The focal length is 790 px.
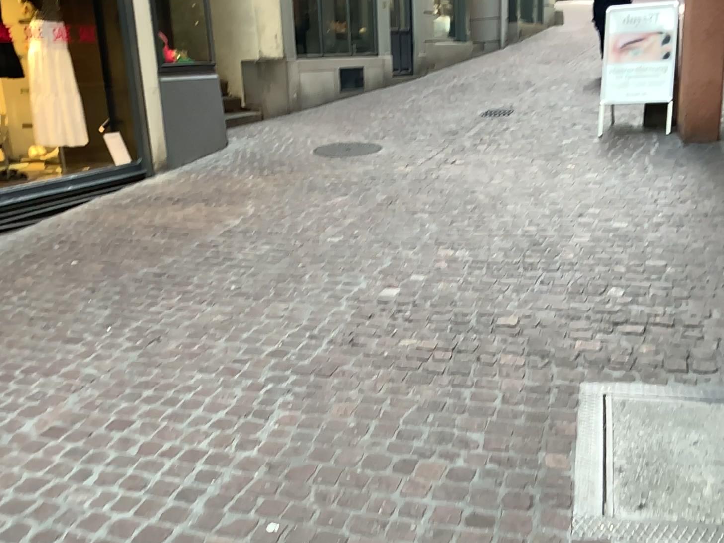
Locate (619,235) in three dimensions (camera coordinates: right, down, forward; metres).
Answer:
(1.54, -0.21, 4.76)

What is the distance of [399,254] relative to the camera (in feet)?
15.9

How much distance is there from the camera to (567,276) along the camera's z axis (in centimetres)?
419

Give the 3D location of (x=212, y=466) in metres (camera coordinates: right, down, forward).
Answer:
(-0.51, 0.67, 2.71)

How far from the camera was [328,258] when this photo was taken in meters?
4.93

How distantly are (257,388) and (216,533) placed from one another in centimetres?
99

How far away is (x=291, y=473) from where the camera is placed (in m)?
2.62

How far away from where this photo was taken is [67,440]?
2.97 m

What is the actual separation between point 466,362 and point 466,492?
961 mm

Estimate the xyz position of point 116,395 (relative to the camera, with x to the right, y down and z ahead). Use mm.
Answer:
(-1035, 524, 3314)

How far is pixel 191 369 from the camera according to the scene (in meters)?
3.51

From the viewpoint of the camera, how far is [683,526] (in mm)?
2198

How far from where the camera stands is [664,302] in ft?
12.3

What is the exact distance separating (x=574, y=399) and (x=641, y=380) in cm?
31

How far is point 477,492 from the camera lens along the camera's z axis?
2.43 meters
